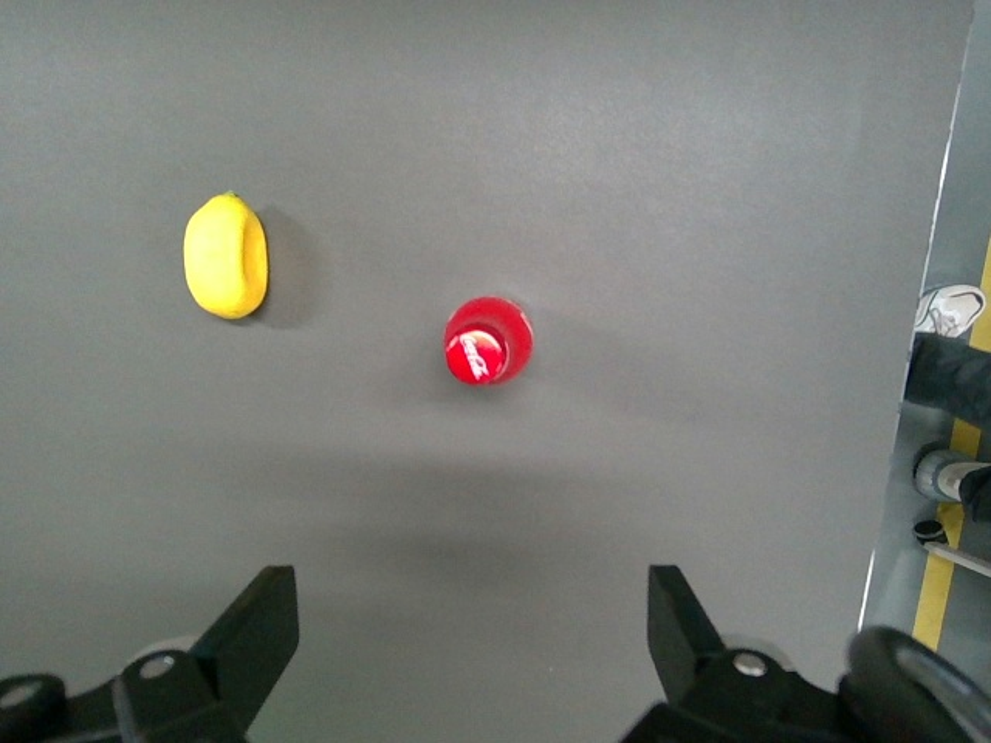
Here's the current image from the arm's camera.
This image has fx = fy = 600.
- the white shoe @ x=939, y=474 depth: 1073mm
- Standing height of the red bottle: 181mm
